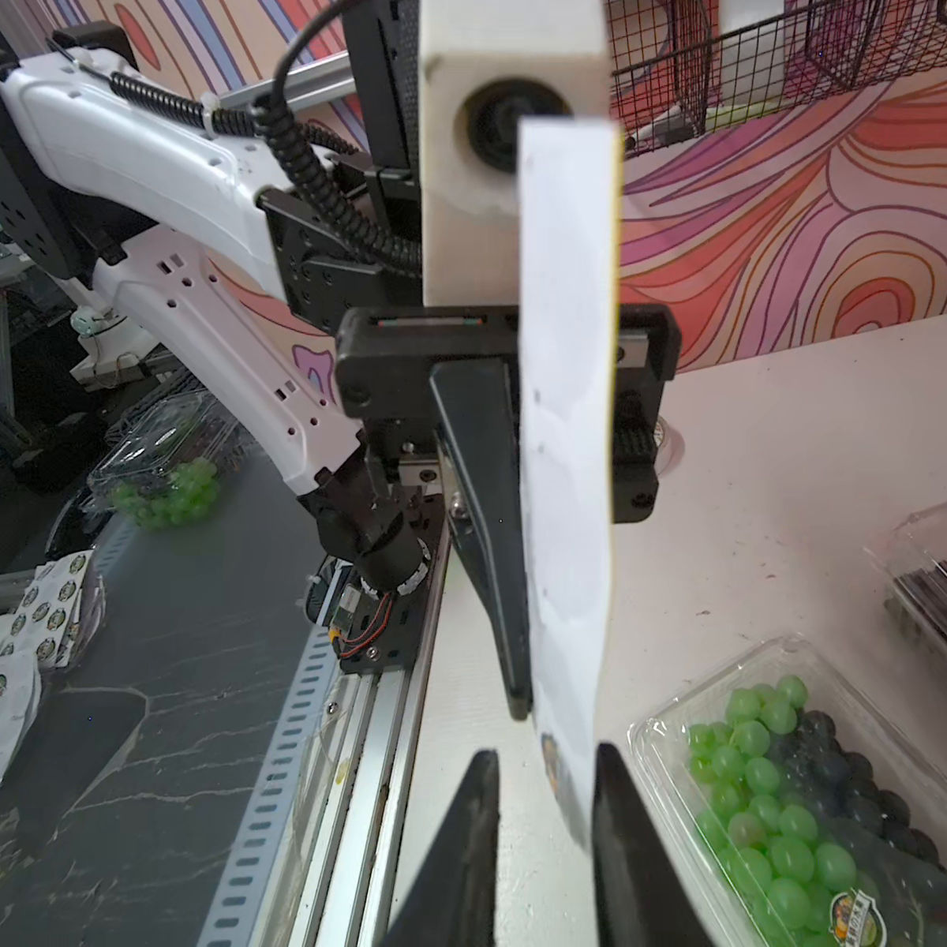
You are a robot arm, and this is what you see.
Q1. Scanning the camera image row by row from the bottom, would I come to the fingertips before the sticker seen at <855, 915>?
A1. no

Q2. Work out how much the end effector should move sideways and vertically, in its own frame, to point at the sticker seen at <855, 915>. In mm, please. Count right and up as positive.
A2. 133, -177

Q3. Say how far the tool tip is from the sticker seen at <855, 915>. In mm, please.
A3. 231

